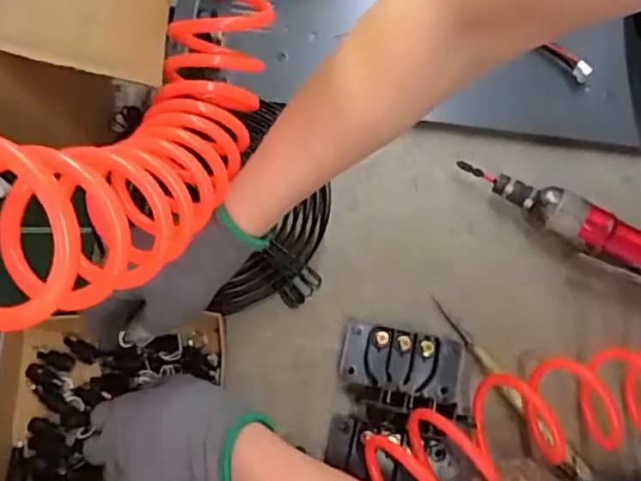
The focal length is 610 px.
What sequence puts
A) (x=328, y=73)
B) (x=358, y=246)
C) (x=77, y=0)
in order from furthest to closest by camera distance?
(x=358, y=246)
(x=77, y=0)
(x=328, y=73)

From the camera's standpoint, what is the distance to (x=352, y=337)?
1.664 feet

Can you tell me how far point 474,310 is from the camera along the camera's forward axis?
525mm

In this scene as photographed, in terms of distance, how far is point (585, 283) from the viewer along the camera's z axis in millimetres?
535

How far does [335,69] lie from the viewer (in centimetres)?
35.0

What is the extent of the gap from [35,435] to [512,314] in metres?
0.404

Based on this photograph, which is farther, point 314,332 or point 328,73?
point 314,332

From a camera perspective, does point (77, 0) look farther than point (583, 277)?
No

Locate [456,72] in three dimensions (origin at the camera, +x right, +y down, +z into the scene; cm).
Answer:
(7.9, -9.8, 35.2)

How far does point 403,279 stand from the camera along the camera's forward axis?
0.533 metres

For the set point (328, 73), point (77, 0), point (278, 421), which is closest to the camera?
point (328, 73)

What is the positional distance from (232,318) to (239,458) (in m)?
0.164

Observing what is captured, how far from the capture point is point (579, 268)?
0.538m

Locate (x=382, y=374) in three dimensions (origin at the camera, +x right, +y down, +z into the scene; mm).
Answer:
(50, 109, 492)

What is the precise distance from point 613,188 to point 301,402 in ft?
1.142

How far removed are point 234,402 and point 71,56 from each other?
0.248m

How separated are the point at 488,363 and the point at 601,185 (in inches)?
8.11

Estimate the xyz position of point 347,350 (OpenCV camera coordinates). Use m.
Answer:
(0.023, 0.092, 0.505)

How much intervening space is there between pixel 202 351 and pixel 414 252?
0.203 m

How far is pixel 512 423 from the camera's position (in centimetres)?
49.9

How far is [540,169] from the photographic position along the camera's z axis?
57.0 cm

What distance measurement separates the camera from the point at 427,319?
0.524m
